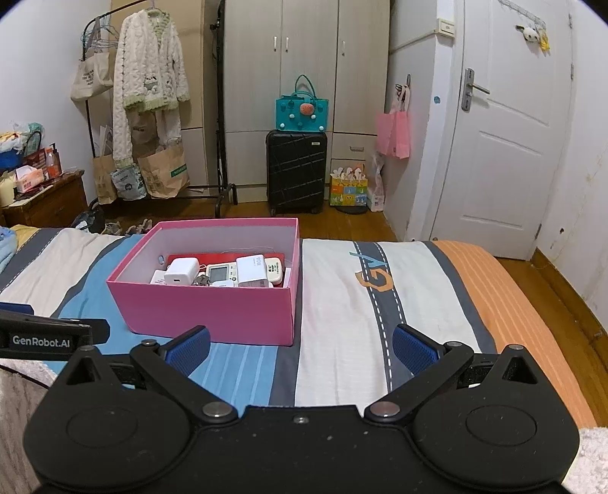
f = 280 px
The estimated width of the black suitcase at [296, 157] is 34.8 centimetres.
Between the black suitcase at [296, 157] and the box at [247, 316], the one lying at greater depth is the black suitcase.
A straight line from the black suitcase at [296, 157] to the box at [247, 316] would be 139.6 centimetres long.
